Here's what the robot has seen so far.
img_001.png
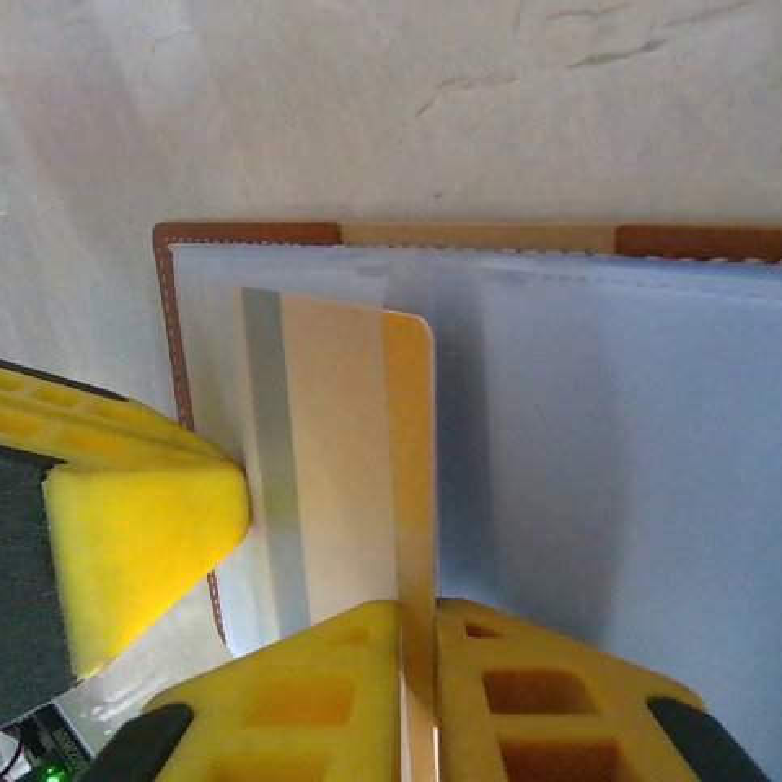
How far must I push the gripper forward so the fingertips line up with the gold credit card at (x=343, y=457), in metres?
0.016
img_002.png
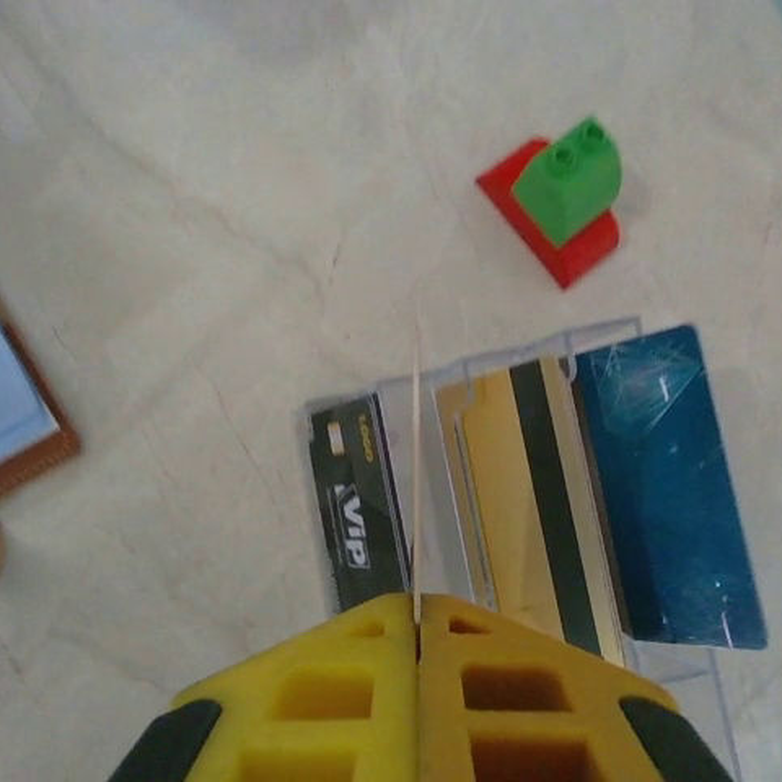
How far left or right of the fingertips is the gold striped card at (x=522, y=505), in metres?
right by 0.033
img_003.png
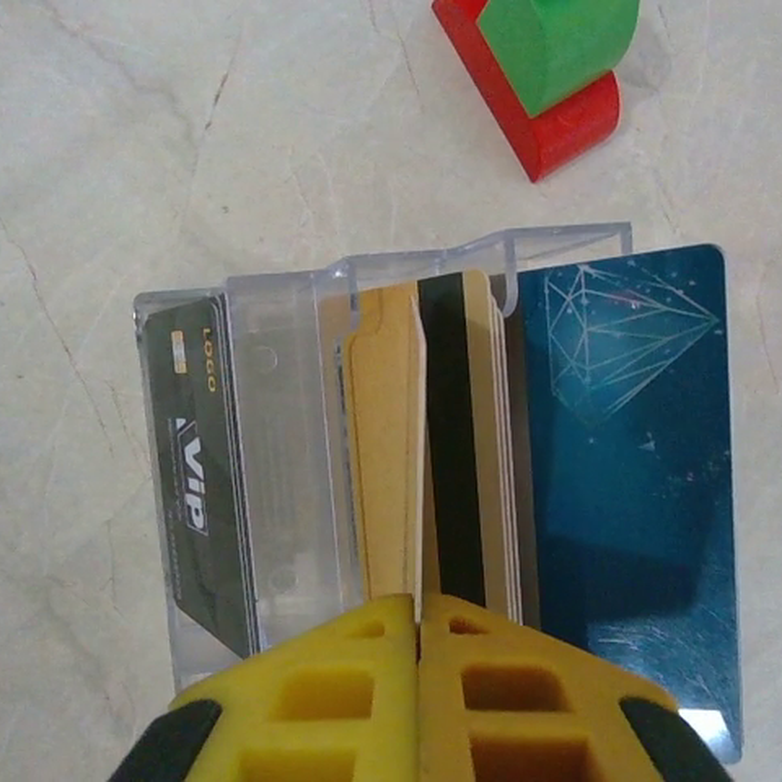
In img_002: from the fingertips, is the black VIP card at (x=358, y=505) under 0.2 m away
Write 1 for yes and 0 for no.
1
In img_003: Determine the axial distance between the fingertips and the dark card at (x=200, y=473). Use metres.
0.067
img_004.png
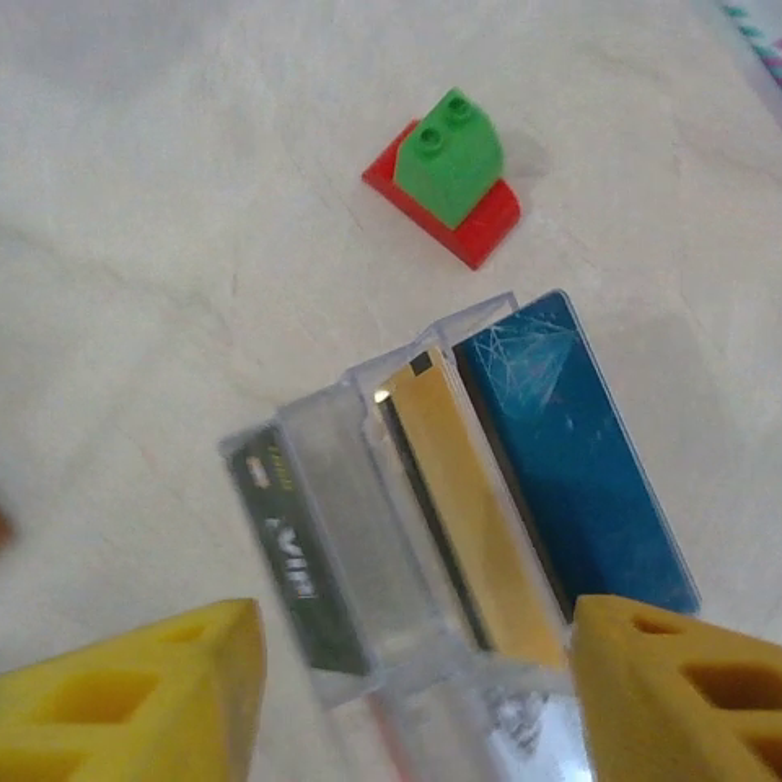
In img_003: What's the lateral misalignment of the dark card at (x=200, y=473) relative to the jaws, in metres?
left by 0.054
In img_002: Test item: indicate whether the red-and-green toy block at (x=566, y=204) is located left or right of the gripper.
right
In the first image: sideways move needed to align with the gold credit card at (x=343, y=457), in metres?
left by 0.011
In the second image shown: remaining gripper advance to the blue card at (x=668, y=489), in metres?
0.076
